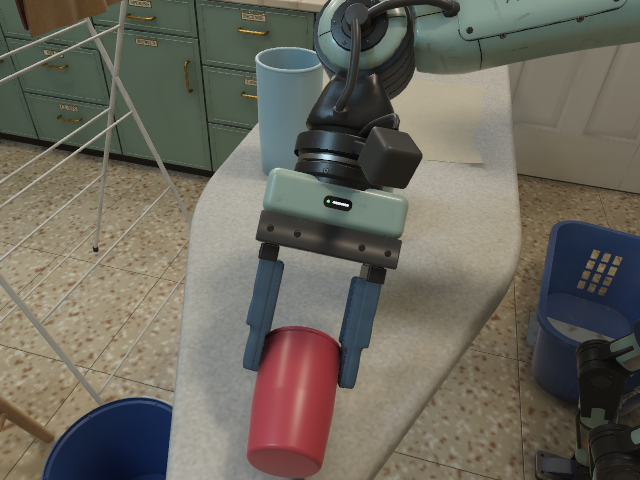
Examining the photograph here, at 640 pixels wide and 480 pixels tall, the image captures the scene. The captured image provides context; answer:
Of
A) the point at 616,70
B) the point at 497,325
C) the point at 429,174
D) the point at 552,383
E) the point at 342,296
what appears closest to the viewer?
the point at 342,296

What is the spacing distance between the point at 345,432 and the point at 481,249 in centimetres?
26.3

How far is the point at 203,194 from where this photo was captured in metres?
0.596

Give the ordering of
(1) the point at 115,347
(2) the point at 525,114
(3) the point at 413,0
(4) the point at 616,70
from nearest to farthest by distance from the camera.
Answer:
(3) the point at 413,0 < (1) the point at 115,347 < (4) the point at 616,70 < (2) the point at 525,114

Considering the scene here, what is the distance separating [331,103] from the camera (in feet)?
1.077

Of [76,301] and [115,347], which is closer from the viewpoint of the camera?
[115,347]

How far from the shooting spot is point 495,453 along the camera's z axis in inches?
50.80

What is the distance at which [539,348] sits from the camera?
1390mm

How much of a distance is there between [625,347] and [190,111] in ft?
5.509

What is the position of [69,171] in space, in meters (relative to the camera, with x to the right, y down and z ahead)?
(-1.124, -0.307, 2.259)

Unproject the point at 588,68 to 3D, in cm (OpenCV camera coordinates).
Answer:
(109.5, -69.9, 205.3)

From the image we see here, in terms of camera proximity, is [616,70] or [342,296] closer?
[342,296]

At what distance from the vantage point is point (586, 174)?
2.317 meters

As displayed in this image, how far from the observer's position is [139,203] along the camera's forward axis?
2.088 meters

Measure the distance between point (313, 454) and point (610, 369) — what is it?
87.7cm

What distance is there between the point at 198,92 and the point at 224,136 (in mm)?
195

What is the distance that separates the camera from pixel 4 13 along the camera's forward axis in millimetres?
1962

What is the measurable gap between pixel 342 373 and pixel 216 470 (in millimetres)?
106

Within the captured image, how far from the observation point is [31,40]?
6.598 feet

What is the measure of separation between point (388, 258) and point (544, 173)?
2.295 meters

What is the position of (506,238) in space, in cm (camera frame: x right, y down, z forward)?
(20.4, -0.2, 55.1)

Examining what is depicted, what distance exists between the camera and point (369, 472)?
0.345 metres

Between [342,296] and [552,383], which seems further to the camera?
[552,383]
